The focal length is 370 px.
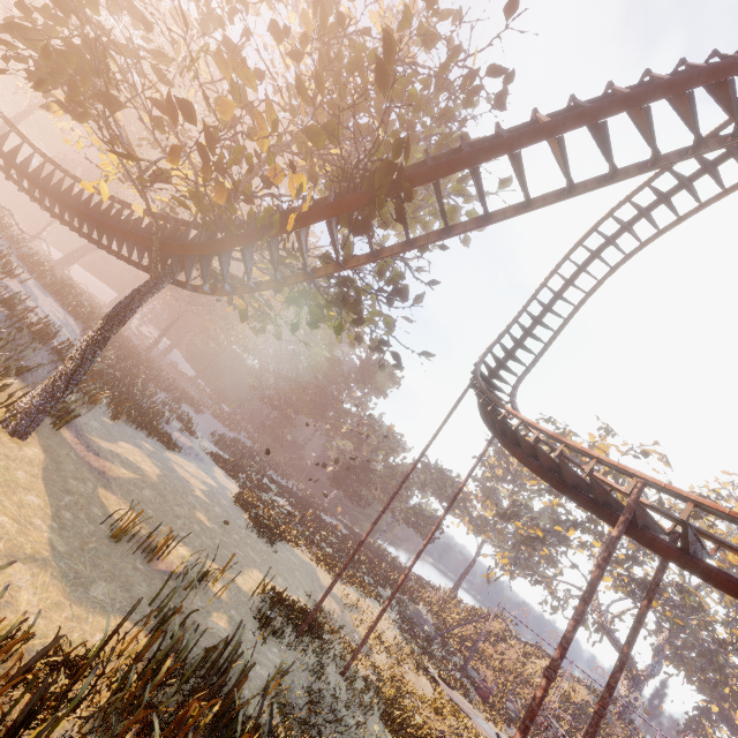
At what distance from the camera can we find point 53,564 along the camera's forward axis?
7930 millimetres

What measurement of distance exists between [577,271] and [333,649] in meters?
20.8

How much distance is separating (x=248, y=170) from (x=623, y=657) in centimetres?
1275

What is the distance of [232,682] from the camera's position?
877 cm

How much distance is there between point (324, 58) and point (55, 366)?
18082 millimetres

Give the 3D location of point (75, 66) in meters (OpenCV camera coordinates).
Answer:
(-6.21, -6.41, 7.81)

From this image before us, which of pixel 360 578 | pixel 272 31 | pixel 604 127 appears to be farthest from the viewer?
pixel 360 578

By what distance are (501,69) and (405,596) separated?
40.6 meters

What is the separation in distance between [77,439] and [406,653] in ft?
66.1

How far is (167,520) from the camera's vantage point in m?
14.1

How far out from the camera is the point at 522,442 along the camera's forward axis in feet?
36.6

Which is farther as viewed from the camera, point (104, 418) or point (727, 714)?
point (727, 714)

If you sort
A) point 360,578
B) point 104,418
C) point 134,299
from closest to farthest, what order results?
point 134,299
point 104,418
point 360,578

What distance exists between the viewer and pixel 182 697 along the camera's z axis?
7.38 m

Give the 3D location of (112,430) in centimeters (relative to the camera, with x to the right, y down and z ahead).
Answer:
(-1271, 306, 1828)

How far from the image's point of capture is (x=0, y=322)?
614 inches

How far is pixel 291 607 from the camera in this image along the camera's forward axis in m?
14.6

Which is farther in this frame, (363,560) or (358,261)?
(363,560)

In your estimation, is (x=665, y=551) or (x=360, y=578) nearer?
(x=665, y=551)

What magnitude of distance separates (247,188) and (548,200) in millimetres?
7206

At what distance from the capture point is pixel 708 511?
6562mm

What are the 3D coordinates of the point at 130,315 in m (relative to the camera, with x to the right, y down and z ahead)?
(-7.72, -1.74, 11.96)

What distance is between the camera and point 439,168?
26.9 feet
